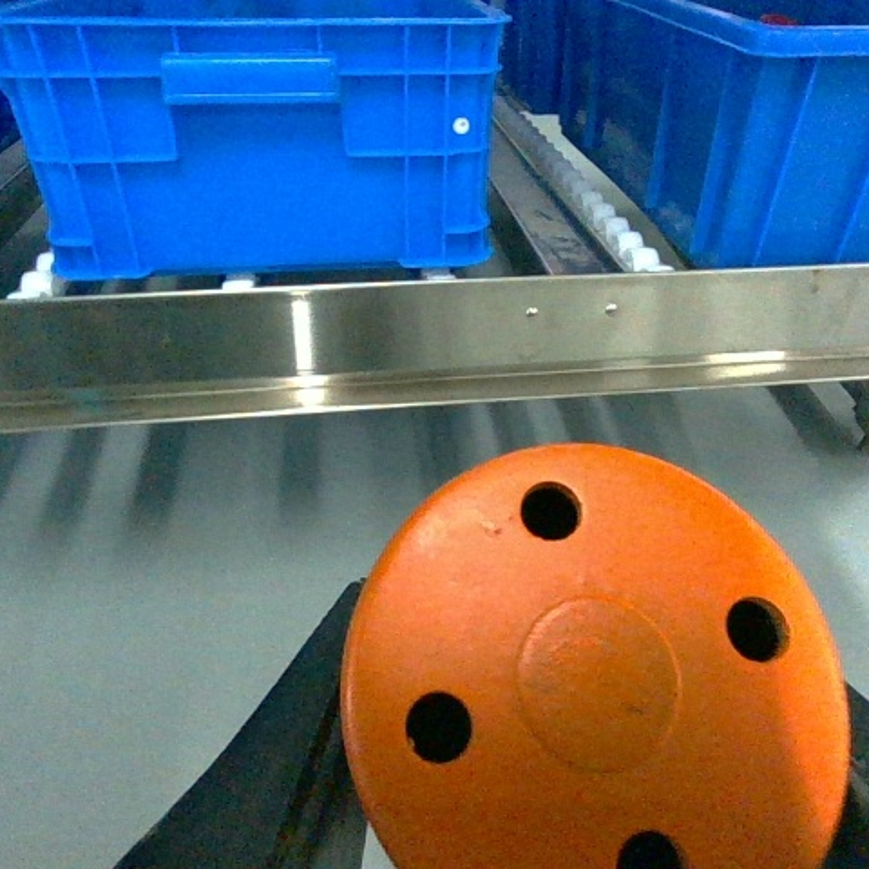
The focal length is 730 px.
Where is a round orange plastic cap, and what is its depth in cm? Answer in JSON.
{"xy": [592, 678], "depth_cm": 6.5}
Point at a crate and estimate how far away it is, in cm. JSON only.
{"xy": [207, 134], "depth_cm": 46.0}
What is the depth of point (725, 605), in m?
0.066
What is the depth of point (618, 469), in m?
0.071
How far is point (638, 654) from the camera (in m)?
0.065
